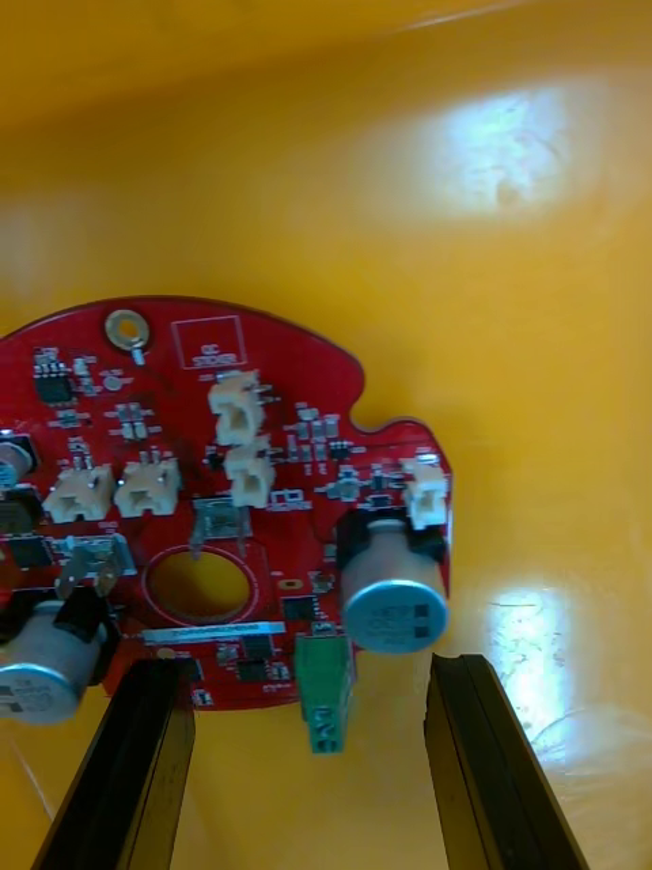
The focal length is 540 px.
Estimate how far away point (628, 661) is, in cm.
11.3
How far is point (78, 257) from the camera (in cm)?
8.8
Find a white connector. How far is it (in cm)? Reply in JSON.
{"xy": [74, 494], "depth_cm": 8.6}
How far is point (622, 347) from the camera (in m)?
0.091
